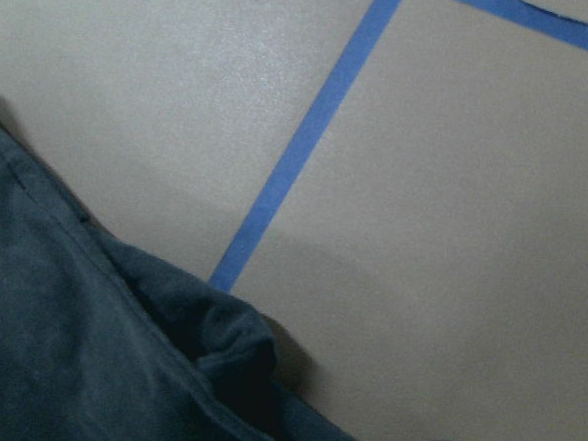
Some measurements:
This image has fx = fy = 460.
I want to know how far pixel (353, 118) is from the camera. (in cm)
About 17.3 cm.

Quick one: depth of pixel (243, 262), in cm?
About 18.0 cm.

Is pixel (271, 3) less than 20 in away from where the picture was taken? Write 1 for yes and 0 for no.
1

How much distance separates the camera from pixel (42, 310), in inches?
About 7.5 in.

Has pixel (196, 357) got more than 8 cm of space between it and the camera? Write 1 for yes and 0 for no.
1

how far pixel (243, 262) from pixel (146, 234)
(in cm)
About 4.6 cm.

